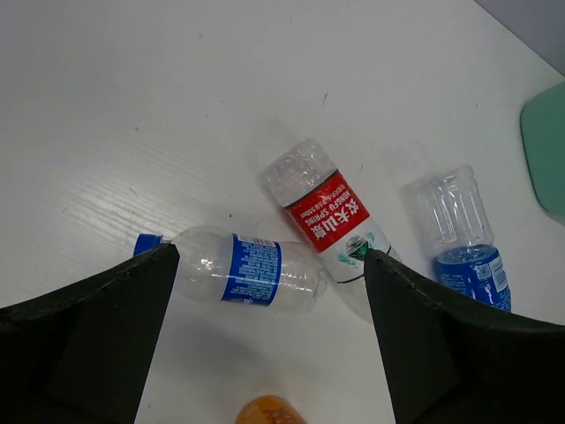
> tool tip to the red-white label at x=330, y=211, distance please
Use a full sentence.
The gap from the gripper tips to the red-white label at x=330, y=211 is around 15.5 centimetres.
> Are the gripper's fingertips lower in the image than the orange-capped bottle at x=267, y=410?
No.
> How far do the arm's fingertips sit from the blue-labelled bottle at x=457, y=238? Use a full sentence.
From the end effector fingertips to the blue-labelled bottle at x=457, y=238 it is 30.3 centimetres.
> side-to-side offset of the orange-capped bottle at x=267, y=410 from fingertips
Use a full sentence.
Relative to the jaws, the side-to-side position of the orange-capped bottle at x=267, y=410 is 0.6 centimetres left.
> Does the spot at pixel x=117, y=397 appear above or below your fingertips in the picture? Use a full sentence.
In the picture, the spot at pixel x=117, y=397 is below the fingertips.
